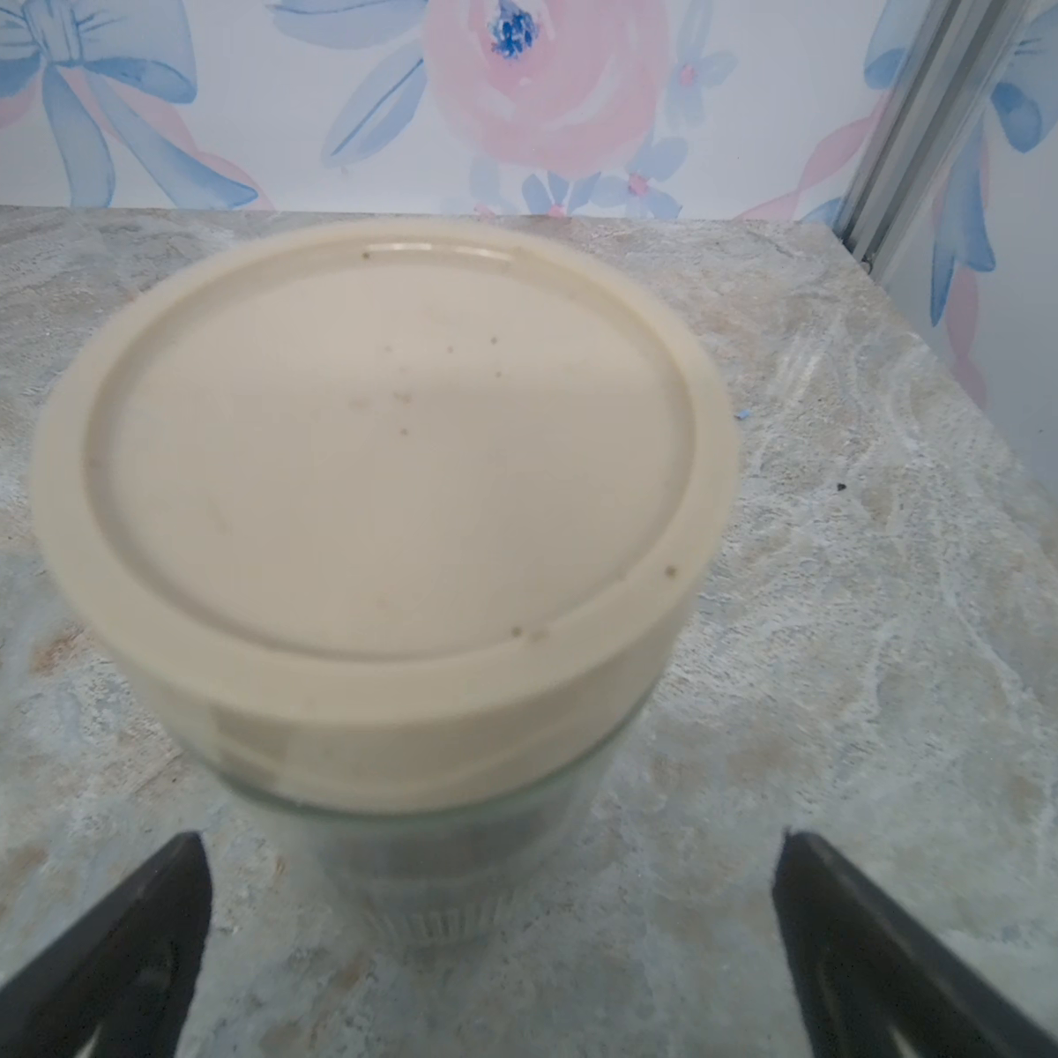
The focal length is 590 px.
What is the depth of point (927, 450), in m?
0.266
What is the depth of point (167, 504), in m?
0.063
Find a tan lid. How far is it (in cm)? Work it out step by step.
Location: (388, 450)
Opposite edges: (140, 692), (656, 299)
Apparent size = sqrt((656 - 140)^2 + (692 - 299)^2) = 649 px
True size: about 7.8 cm
Distance from the camera = focal length * true size / apparent size = 590 * 7.8 / 649 = 7.1 cm
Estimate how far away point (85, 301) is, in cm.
30.1
